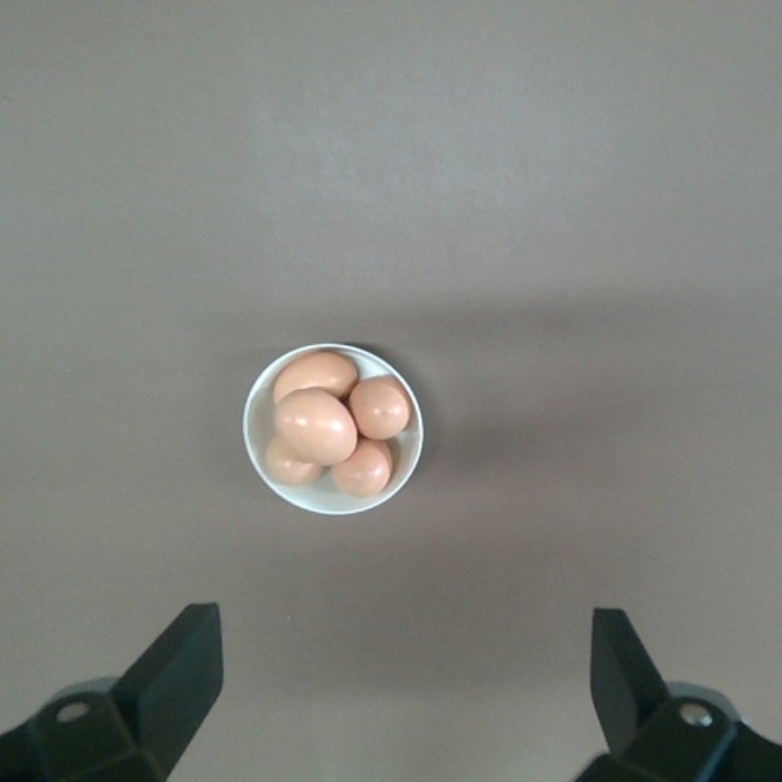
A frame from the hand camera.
How far ahead of your fingertips is the egg at <311, 419>, counting only the way the gripper faces in metres?
0.236
In the wrist view, how should the gripper be shifted to sit in line with the egg at <311, 419> in metres? Count left and up as positive.
(+0.077, +0.016)
